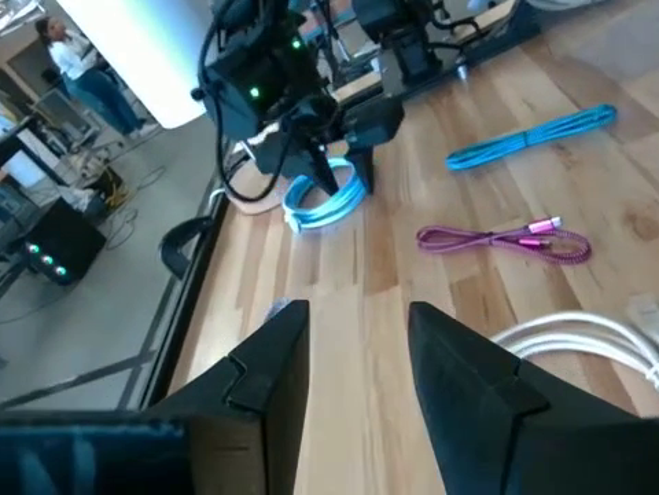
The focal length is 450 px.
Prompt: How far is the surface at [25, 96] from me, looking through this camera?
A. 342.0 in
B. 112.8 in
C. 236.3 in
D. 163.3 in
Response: D.

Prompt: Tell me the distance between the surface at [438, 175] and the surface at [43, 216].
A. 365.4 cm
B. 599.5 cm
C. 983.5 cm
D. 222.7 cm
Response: A.

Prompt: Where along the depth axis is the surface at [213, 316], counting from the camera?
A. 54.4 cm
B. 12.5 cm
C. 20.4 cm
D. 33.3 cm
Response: A.

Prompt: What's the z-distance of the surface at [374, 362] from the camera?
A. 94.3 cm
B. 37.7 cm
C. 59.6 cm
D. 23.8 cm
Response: B.

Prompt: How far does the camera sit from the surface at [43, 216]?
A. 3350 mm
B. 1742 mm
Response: A.

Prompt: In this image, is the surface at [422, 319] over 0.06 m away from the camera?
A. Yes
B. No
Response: A.

